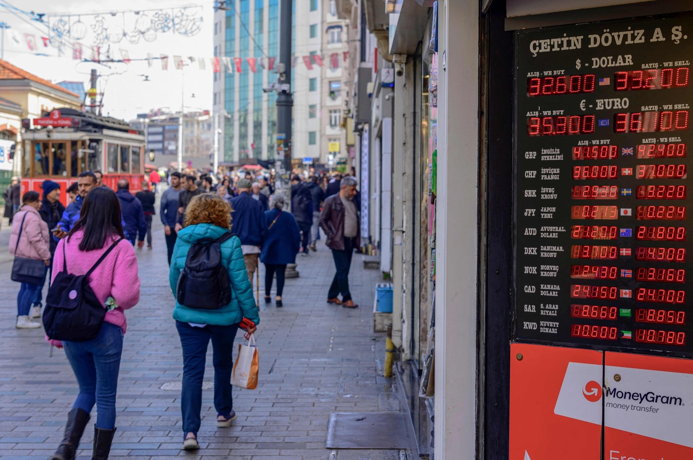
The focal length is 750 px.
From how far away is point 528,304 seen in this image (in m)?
3.32

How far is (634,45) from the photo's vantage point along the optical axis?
10.2 ft

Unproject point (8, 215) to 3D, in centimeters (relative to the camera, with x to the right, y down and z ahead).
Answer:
(-1171, -49, 2598)

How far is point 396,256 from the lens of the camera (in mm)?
7738

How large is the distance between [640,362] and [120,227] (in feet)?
11.0

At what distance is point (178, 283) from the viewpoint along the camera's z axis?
212 inches

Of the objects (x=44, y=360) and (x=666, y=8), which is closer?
(x=666, y=8)

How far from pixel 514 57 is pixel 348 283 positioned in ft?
30.5

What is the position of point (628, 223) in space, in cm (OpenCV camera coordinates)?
(116, -3, 310)

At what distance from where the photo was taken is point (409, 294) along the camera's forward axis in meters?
7.34

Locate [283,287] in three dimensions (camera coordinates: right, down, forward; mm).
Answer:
(-986, 899, 11672)

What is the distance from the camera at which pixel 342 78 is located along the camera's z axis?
67.7 metres

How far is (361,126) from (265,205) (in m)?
4.40

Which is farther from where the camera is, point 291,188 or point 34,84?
point 34,84

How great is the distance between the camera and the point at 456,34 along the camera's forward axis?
3486 mm

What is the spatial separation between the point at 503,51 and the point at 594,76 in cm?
43

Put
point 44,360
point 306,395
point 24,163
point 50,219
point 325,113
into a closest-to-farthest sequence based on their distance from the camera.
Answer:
1. point 306,395
2. point 44,360
3. point 50,219
4. point 24,163
5. point 325,113

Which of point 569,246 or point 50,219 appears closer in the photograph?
point 569,246

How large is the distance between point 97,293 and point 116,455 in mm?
1288

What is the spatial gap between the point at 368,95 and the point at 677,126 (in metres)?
16.1

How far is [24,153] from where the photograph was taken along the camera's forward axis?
75.6 ft

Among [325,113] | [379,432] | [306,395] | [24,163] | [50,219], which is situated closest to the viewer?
[379,432]

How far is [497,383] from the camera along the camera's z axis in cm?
345
